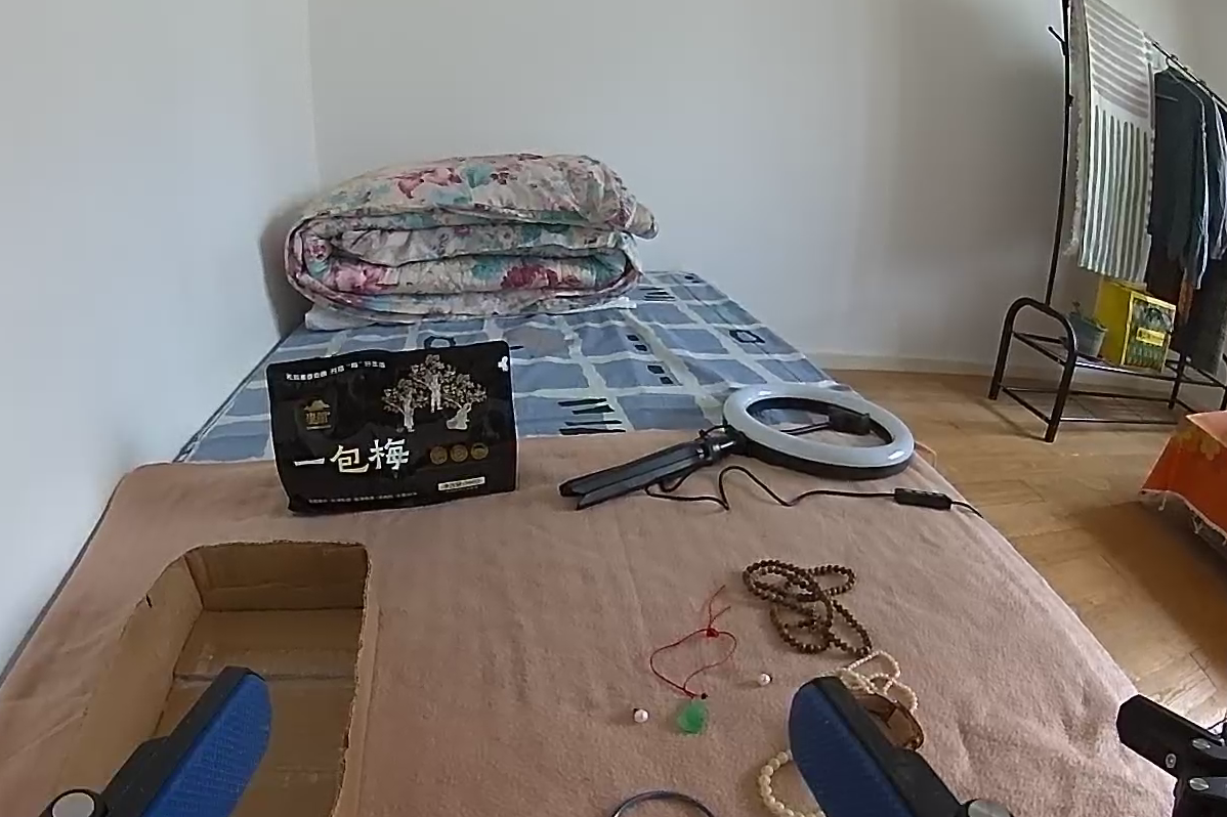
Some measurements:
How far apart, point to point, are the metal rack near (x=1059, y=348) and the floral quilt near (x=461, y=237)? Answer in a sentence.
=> Measured point to point, the metal rack near (x=1059, y=348) and the floral quilt near (x=461, y=237) are 73.1 inches apart.
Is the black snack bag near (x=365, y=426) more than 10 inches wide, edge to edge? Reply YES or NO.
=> NO
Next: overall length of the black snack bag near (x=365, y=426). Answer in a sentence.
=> In real life, the black snack bag near (x=365, y=426) is about 9.2 inches long.
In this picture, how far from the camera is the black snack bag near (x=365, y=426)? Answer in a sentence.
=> The black snack bag near (x=365, y=426) lies at roughly 23.0 inches from the camera.
